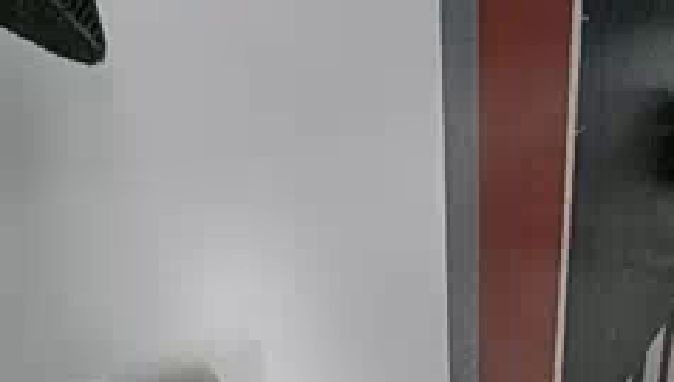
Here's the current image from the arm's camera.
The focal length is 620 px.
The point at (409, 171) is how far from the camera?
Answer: Looks like 43.3 centimetres.
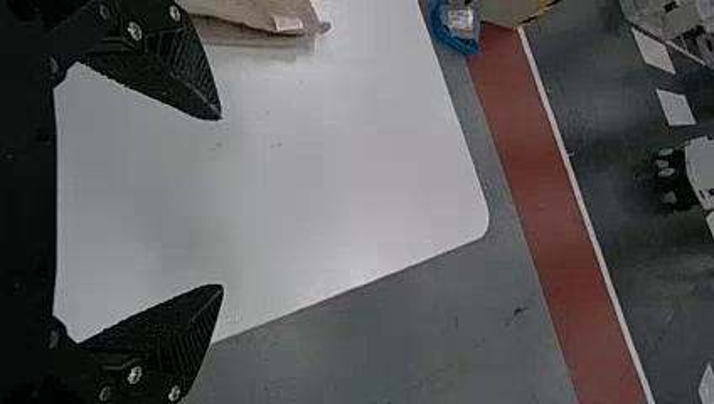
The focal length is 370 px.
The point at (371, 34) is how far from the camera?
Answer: Looks like 42.5 centimetres.
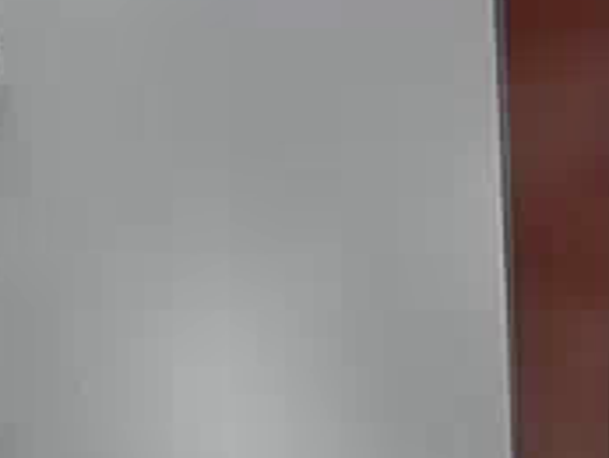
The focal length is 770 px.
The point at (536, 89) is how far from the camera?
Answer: Looks like 223.5 centimetres.
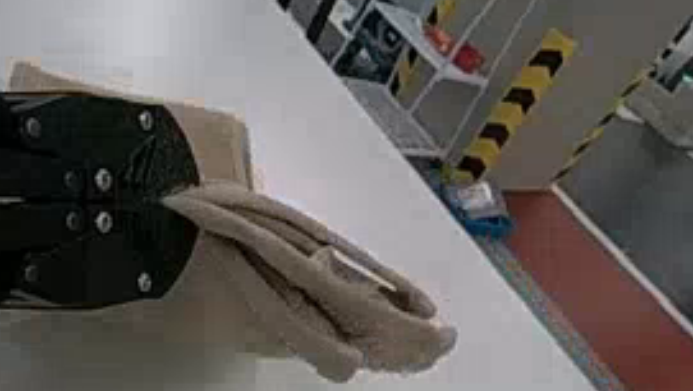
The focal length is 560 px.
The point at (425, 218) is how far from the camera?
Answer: Looks like 56.9 centimetres.
